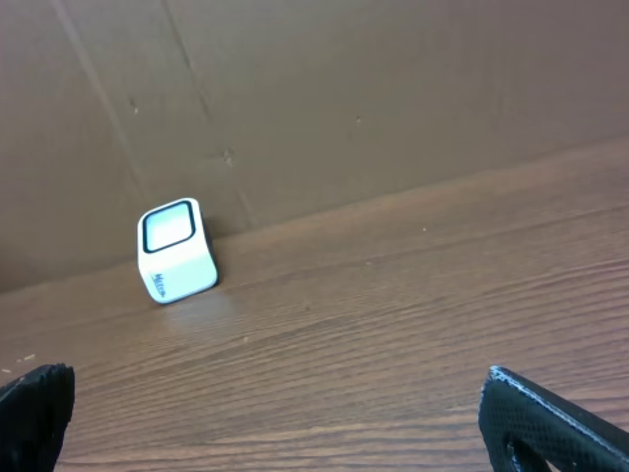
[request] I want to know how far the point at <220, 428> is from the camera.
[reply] Somewhere near 13.1 in.
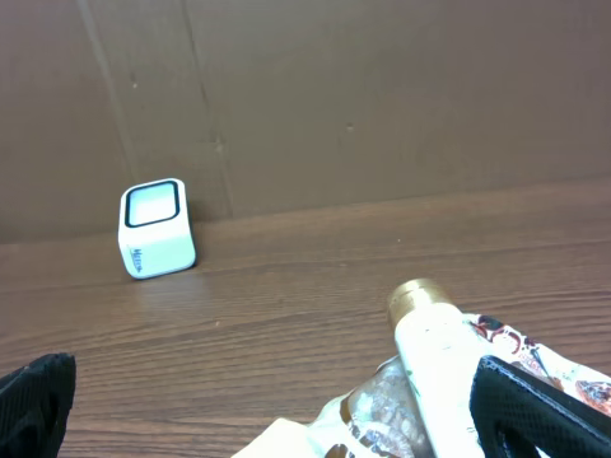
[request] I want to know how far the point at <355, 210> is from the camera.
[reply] Somewhere near 24.2 in.
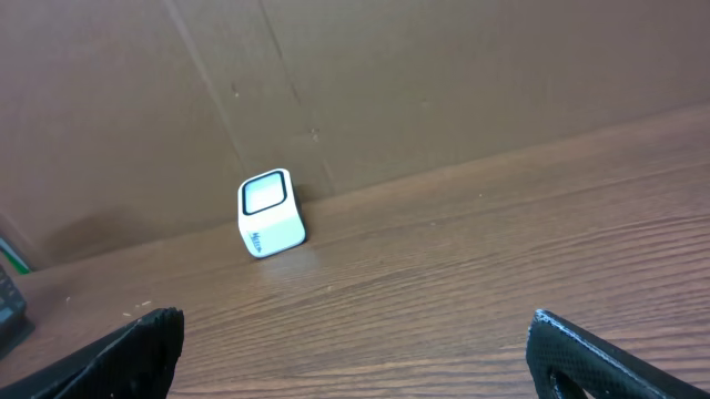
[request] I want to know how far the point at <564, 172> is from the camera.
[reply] Somewhere near 19.1 in.
